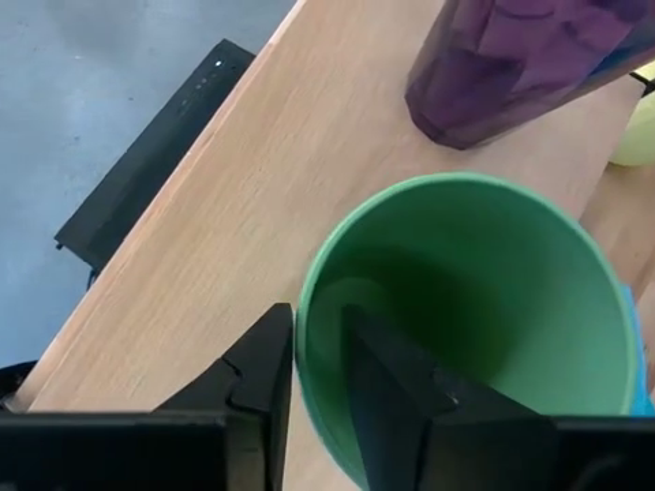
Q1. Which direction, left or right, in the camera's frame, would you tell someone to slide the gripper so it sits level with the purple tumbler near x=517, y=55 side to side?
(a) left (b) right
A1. b

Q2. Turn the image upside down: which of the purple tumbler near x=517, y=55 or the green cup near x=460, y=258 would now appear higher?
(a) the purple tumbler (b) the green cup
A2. b

